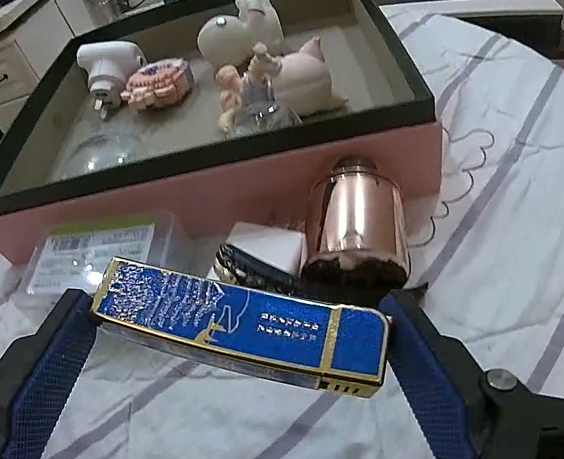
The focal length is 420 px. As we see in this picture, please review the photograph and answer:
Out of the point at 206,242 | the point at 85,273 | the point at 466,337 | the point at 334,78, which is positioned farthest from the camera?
the point at 334,78

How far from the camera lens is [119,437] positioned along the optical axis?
0.546 ft

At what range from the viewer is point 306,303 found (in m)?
0.10

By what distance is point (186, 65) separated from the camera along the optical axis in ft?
1.04

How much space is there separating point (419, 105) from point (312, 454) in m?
0.15

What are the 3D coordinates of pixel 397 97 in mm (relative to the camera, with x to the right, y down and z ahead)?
(74, -80, 250)

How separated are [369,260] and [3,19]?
1.20m

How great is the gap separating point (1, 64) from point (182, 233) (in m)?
1.16

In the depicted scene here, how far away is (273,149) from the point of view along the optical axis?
0.622 ft

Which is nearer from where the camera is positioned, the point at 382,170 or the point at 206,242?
the point at 382,170

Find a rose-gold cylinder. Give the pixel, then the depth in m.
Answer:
(357, 222), 0.170 m

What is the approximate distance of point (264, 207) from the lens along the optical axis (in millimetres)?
215

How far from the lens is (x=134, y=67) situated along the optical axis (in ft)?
1.09

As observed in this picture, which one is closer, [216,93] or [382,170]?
[382,170]

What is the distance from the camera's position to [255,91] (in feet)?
0.85

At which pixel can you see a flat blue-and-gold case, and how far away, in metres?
(243, 336), 0.097 metres

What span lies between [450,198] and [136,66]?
0.28 metres

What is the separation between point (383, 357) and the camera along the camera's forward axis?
0.10 metres

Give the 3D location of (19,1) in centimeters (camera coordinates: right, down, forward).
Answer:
(-75.4, -65.4, 93.0)
